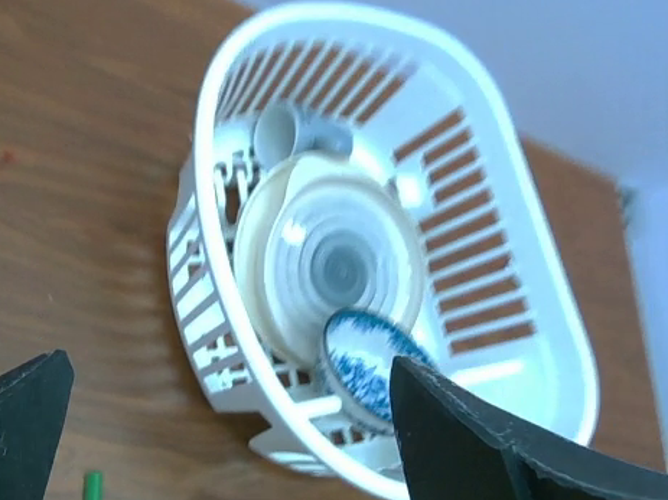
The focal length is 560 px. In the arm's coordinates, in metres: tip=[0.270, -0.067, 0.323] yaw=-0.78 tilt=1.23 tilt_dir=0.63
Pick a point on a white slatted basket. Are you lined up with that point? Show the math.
White slatted basket: pixel (538, 300)
Where the gripper would land if it went straight down: (66, 443)
Gap right in the image ~ 0.373 m
Gap up in the image ~ 0.123 m
Image right, in the arm's axes = (cos(yaw), sin(yaw)) = (cos(-0.78), sin(-0.78)) = (0.711, -0.703)
Image up, in the arm's axes = (-sin(yaw), cos(yaw)) = (0.703, 0.711)
Move = gap right * image right + gap up * image up = 0.373 * (0.711, -0.703) + 0.123 * (0.703, 0.711) = (0.352, -0.175) m
Target = tip + move = (0.270, -0.067) + (0.352, -0.175) = (0.622, -0.242) m
Length of the move = sqrt(0.352**2 + (-0.175)**2) = 0.393 m
Lined up (within 0.02 m)? 0.393 >= 0.02, so no
